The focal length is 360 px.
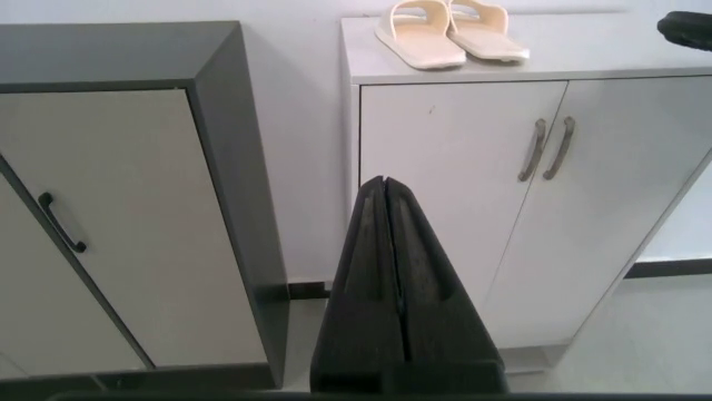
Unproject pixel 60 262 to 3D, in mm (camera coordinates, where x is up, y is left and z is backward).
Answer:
(-87, 457, -559)

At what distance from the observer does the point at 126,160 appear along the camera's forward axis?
458 millimetres

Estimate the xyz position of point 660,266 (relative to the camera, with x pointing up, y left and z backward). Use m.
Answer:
(-0.185, -0.935, -1.092)

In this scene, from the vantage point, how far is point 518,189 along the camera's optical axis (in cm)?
55.9

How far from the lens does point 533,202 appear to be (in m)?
0.590

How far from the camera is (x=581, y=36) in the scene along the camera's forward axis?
1.776 feet

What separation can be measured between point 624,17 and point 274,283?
2.852 ft

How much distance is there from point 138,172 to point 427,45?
411 mm

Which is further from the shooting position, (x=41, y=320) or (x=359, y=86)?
(x=41, y=320)

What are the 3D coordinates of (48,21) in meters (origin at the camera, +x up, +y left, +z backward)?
(0.318, 0.528, -0.619)

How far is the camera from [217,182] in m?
0.503

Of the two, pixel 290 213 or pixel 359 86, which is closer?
pixel 359 86

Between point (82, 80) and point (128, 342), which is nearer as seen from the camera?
point (82, 80)

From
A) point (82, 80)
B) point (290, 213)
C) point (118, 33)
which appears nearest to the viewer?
point (82, 80)

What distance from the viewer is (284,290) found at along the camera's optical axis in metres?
1.000

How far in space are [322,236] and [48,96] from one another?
67.5 cm

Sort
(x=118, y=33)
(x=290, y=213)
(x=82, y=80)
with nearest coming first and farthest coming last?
(x=82, y=80)
(x=118, y=33)
(x=290, y=213)

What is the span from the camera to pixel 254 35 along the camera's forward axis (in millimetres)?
657

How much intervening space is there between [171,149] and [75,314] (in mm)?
425

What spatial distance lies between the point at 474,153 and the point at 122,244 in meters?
0.535

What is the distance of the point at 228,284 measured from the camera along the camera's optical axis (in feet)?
2.069

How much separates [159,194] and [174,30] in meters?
0.276

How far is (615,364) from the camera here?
36.06 inches
